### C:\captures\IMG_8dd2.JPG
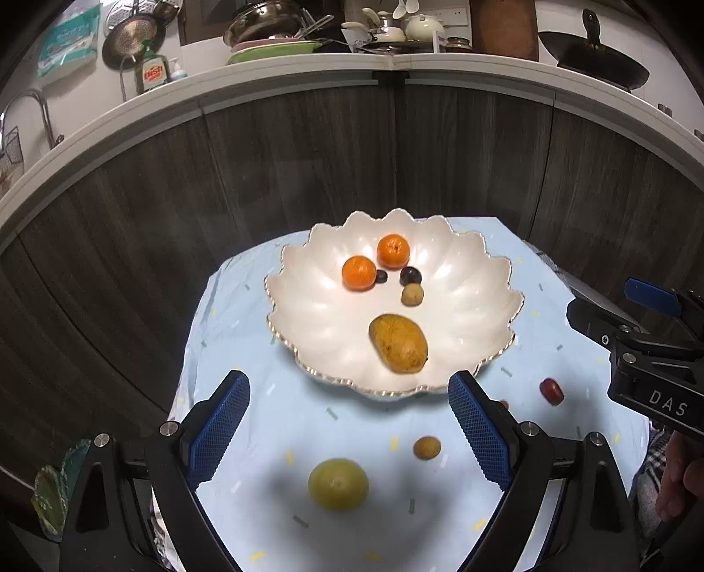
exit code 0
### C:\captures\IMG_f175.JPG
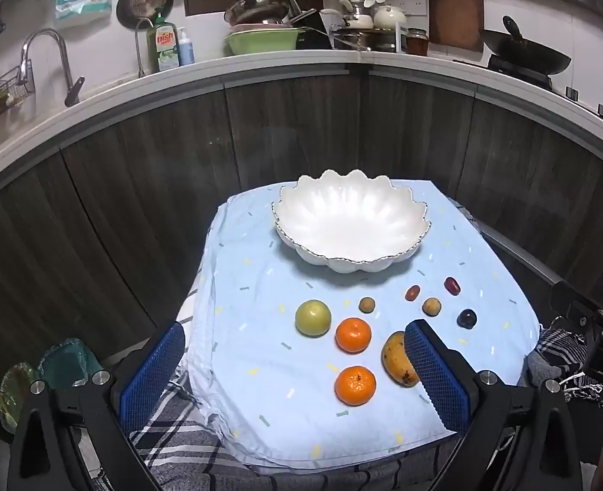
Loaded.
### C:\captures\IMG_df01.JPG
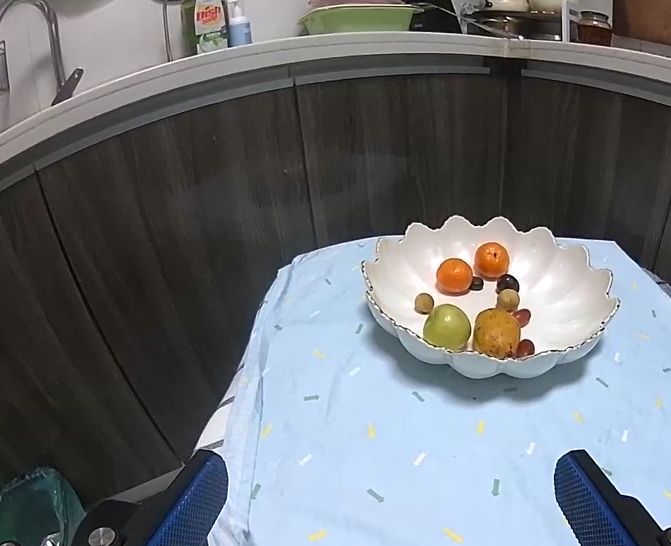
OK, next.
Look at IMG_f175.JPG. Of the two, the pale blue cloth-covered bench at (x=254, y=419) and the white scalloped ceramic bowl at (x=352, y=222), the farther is the white scalloped ceramic bowl.
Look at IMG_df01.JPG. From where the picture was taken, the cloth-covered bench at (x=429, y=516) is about 25 centimeters away.
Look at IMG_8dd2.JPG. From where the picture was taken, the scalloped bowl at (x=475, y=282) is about 32 centimeters away.
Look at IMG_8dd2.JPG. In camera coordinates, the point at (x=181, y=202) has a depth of 38 centimeters.
